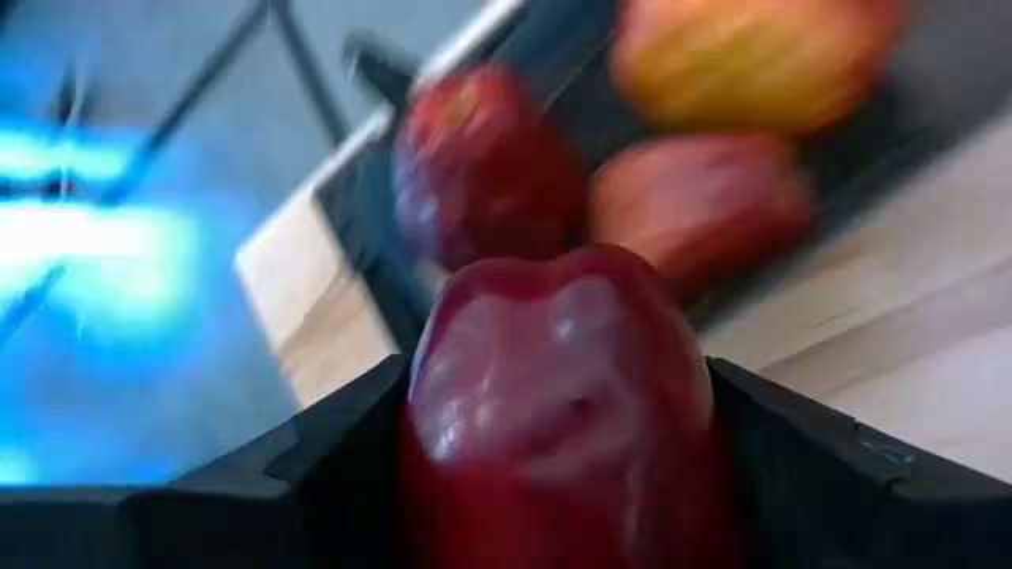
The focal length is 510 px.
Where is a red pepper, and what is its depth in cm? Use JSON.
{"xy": [566, 473], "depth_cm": 6.8}
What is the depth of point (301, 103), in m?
1.49
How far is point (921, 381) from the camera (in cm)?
20.8
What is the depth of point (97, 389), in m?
2.09
